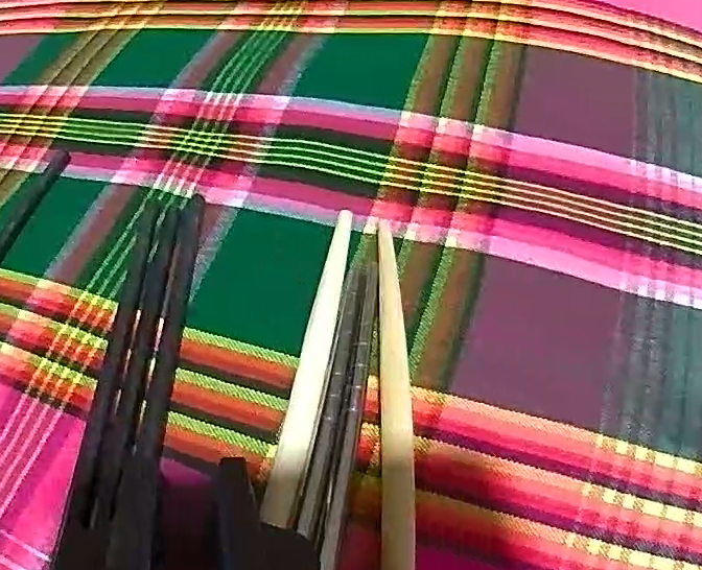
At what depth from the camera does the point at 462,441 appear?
0.410 feet

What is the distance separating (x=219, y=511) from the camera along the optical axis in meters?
0.097

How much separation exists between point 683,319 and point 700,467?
0.111 feet

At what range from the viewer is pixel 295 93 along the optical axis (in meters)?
0.184

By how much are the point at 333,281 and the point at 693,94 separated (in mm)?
126

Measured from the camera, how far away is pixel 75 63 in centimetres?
21.5

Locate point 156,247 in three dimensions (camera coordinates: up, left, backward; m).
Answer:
(0.010, 0.050, -0.160)

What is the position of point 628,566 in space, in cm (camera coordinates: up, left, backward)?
(-5.1, -5.6, -10.7)

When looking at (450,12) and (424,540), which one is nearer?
(424,540)

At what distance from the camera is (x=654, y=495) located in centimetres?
11.4

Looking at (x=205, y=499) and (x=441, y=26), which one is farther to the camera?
(x=441, y=26)

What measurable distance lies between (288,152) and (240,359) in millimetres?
62

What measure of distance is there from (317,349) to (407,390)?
0.072 ft

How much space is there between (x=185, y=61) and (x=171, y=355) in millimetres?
112

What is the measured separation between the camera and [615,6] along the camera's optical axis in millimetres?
192

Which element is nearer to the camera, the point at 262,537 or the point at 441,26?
the point at 262,537

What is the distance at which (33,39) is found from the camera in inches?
9.21

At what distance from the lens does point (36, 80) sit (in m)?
0.213

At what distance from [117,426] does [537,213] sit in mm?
110

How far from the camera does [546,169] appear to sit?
0.525 feet

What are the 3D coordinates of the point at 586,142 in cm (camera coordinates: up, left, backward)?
(3.8, -6.5, -16.3)

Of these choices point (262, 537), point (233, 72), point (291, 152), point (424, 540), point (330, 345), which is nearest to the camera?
point (262, 537)

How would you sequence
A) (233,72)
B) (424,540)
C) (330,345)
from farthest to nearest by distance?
(233,72)
(330,345)
(424,540)
